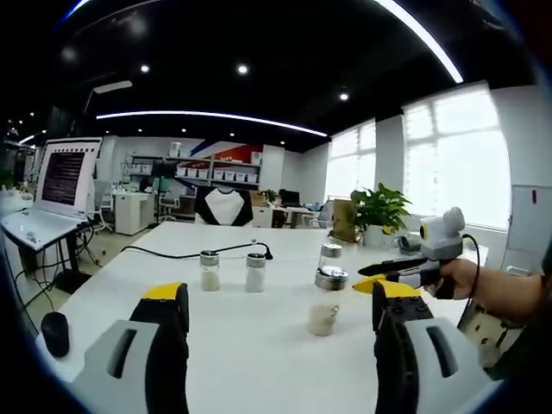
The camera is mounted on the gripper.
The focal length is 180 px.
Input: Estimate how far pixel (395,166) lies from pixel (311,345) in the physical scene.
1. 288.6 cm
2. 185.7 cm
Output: 1.
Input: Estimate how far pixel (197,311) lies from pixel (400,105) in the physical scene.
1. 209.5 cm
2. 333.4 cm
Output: 2.
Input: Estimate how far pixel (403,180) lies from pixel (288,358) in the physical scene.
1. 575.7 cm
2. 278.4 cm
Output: 2.
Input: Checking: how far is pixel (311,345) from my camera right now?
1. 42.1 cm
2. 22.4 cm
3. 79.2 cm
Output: 2.
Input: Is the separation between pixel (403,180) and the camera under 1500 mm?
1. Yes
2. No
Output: 2.
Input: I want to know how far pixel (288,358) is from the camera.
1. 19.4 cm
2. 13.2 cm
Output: 1.
